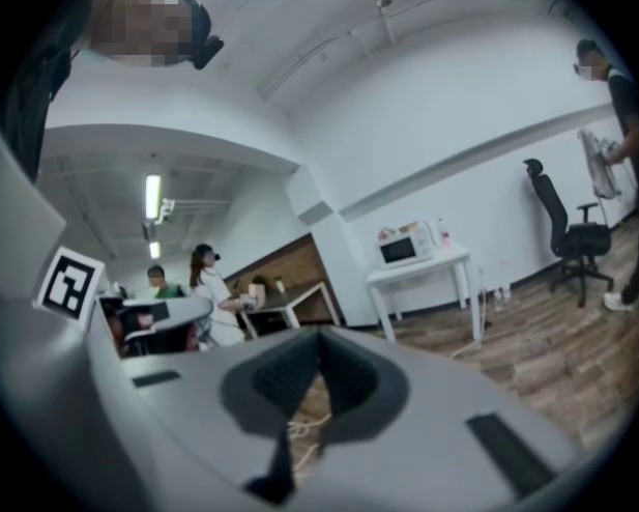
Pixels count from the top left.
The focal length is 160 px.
Which is closer: pixel (447, 190), pixel (348, 125)? Format: JSON
=> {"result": "pixel (447, 190)"}
Would you say pixel (385, 242) is behind pixel (422, 319), depth-wise, from the camera's view? Format: JSON
=> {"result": false}
What is the Euclidean distance between pixel (387, 152) and pixel (422, 319), in m? Format: JSON
=> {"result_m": 1.78}
Next, the distance between pixel (447, 190) and pixel (362, 308). Measure in m. Format: JSON
=> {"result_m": 1.55}
What's the camera's distance to pixel (387, 152), in m? Format: JSON
=> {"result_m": 1.25}
